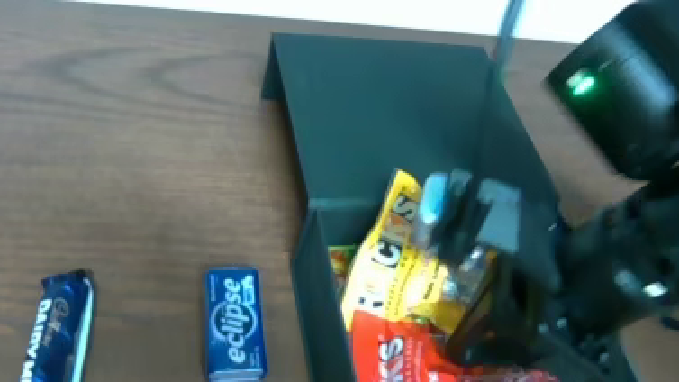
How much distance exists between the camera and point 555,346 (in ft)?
0.92

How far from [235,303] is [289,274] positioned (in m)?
0.06

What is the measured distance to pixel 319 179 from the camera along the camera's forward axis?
0.41m

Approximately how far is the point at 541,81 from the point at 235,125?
14.51 inches

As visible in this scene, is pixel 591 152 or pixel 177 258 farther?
pixel 591 152

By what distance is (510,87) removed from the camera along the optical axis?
0.67 meters

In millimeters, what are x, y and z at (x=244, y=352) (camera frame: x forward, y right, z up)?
(378, -63, -106)

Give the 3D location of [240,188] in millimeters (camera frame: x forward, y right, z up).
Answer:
(489, -83, 2)

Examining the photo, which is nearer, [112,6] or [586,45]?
[586,45]

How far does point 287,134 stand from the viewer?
0.54 meters

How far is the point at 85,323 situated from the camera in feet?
1.22

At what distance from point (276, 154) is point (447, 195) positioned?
9.61 inches

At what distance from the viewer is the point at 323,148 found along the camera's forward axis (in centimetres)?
42.7

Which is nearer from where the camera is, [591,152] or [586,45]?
[586,45]

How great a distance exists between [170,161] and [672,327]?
459 mm

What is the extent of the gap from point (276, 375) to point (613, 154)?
0.26 m

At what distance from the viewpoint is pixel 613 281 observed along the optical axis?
0.27m

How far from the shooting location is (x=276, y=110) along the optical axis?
0.56 m

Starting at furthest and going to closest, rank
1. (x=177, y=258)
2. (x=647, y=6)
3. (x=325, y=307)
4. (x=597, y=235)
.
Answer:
(x=177, y=258) → (x=325, y=307) → (x=597, y=235) → (x=647, y=6)

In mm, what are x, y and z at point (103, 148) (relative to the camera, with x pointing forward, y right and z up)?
(479, -194, 34)

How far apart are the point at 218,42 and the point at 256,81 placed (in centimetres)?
6.3

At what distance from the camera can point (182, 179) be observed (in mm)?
480

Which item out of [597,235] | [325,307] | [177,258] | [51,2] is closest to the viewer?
[597,235]
